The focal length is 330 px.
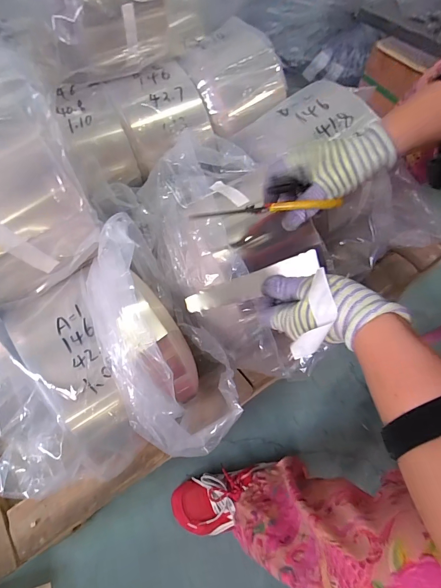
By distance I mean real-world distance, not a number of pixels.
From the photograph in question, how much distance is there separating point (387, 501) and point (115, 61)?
2.432 ft

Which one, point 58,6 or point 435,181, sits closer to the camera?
point 435,181

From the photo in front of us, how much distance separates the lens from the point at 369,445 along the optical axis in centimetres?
67.4

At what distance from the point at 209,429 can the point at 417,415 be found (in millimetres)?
222

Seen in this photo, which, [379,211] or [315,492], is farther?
[379,211]

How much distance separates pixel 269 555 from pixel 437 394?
0.270m

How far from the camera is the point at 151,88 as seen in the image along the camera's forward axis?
655mm

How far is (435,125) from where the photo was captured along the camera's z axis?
369mm

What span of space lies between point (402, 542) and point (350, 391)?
543mm

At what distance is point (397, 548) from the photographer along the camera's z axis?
0.212 metres

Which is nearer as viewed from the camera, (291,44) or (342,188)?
(342,188)

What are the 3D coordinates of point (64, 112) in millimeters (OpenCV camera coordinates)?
(-278, -309, 593)

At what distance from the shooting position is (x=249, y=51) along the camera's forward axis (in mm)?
697

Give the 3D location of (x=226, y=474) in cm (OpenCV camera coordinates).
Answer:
(0.8, 32.1, 54.6)

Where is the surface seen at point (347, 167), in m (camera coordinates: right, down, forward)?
(0.131, -0.129, 0.381)

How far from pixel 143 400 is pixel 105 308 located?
10.2cm

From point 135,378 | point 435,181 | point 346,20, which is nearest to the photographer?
point 135,378

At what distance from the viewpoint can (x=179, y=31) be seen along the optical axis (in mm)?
876

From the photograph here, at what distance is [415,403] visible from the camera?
224 mm

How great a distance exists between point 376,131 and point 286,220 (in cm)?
12.7

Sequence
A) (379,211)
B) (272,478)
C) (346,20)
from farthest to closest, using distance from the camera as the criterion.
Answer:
(346,20)
(379,211)
(272,478)

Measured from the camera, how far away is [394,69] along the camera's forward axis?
1.000 meters

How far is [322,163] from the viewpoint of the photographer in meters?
0.377
